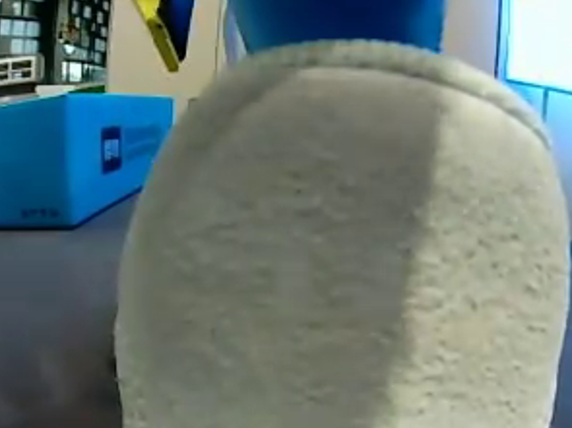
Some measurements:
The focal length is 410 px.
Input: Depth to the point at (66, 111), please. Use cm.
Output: About 36.0 centimetres from the camera.
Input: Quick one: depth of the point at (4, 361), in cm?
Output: 17.0 centimetres.
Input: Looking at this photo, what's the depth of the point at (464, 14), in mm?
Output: Close to 1855 millimetres.
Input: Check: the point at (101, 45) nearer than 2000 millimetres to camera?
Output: No
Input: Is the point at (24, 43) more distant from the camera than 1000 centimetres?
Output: No
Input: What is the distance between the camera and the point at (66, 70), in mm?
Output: Somewhere near 4894 millimetres.
